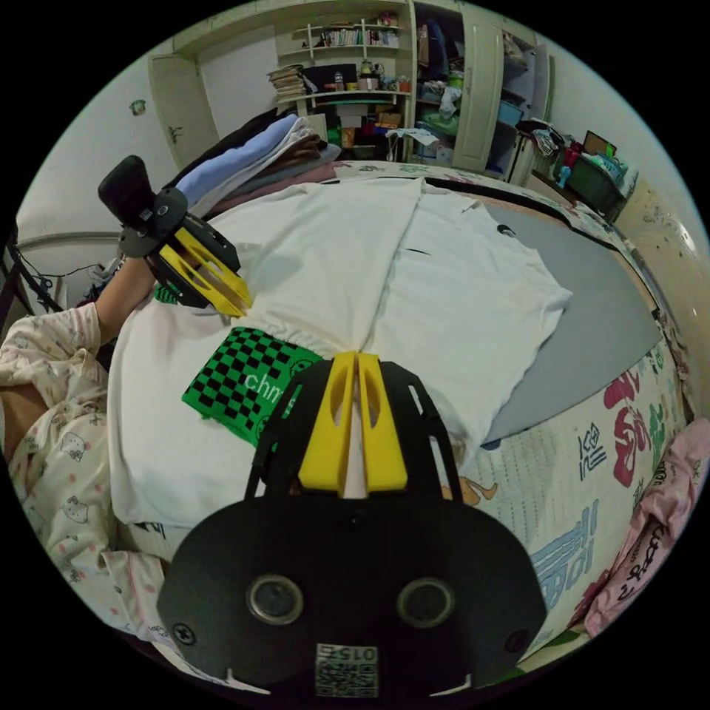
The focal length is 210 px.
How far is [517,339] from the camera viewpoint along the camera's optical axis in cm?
27.0

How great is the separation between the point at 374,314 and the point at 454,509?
26.5 cm

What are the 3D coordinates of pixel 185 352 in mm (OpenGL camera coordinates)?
(-271, 14, -279)

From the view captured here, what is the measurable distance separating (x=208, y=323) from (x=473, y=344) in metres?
0.411

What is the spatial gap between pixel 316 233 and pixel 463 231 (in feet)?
1.116

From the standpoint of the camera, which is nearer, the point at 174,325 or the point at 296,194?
the point at 174,325

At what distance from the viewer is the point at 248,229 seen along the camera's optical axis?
423mm

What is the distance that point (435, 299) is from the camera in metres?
0.305

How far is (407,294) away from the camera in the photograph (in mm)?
309

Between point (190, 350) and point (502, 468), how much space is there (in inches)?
18.93

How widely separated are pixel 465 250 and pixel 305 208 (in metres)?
0.398

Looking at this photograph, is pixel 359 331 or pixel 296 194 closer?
pixel 359 331

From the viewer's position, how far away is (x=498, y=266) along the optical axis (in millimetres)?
345

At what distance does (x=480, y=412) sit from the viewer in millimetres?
226

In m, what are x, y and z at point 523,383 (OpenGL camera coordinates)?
(0.250, -0.033, -0.241)

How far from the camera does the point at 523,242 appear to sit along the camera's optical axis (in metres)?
0.408

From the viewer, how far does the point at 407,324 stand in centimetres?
28.6

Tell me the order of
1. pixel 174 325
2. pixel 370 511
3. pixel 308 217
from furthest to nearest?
1. pixel 308 217
2. pixel 174 325
3. pixel 370 511

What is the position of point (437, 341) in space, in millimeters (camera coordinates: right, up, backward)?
(120, 27, -273)

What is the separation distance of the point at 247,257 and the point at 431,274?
34.3cm

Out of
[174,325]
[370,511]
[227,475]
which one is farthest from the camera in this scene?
[174,325]

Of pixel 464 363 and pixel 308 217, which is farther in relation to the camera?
pixel 308 217

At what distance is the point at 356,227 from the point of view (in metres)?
0.396
